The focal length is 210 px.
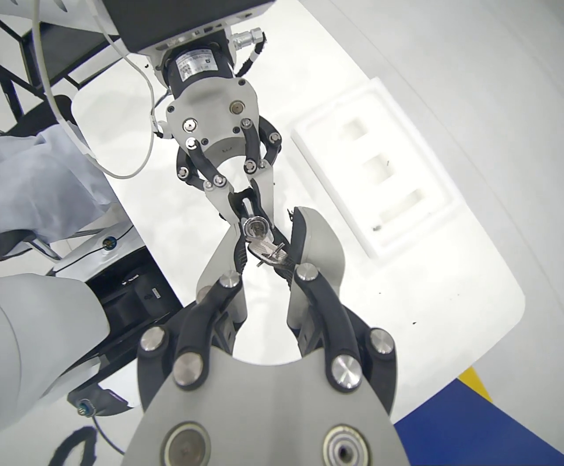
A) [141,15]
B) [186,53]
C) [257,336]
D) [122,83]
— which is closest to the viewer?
[141,15]

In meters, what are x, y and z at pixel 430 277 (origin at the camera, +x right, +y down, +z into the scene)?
(0.318, 0.104, 0.414)

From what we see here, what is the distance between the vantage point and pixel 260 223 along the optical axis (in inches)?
6.05

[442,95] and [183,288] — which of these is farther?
[442,95]

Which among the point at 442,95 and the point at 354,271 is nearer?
the point at 354,271

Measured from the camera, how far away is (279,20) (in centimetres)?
46.1

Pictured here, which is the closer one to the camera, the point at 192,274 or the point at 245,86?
the point at 245,86

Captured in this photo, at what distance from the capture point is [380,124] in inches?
15.94

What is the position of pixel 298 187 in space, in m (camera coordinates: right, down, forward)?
(0.047, -0.080, 0.437)

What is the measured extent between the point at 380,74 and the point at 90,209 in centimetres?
140.9

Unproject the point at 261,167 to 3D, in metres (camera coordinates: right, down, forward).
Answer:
(-0.010, -0.045, 0.161)

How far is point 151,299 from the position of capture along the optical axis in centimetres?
76.3

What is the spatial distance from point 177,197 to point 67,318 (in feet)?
0.924

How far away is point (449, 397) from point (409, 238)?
37.8 centimetres

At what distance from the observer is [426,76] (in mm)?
1062

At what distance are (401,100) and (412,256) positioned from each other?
103.7 centimetres

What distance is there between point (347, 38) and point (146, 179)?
133.6 centimetres

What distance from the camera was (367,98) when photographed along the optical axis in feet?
1.333

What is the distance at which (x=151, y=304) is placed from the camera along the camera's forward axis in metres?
0.761

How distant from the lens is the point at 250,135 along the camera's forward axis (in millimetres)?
160

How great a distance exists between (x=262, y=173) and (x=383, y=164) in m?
0.340

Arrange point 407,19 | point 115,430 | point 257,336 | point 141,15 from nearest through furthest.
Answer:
point 141,15 → point 257,336 → point 115,430 → point 407,19

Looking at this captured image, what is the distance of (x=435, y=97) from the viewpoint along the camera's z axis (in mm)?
1051
